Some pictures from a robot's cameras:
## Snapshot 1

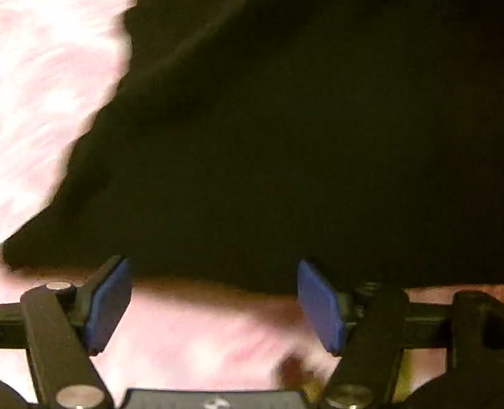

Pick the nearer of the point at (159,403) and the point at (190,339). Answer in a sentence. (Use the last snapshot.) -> The point at (159,403) is closer to the camera.
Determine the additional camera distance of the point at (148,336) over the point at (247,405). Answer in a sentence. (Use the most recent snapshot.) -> The point at (148,336) is farther by 236 mm.
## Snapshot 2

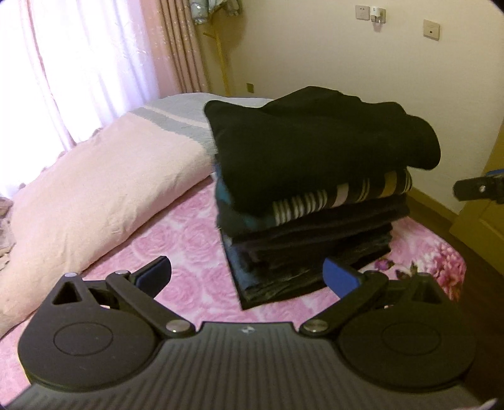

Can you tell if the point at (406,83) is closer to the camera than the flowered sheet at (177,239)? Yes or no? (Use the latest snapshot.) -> No.
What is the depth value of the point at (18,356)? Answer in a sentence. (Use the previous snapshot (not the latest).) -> It's 265 mm away.
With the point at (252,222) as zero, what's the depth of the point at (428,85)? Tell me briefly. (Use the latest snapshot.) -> by 665 mm
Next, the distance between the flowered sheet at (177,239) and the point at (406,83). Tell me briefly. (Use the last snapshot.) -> ~1490 mm
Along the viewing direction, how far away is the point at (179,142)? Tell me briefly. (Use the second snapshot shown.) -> Roughly 753 mm.
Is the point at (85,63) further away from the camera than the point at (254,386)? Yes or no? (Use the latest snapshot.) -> Yes.
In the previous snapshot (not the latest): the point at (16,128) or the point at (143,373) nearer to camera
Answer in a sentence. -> It's the point at (143,373).
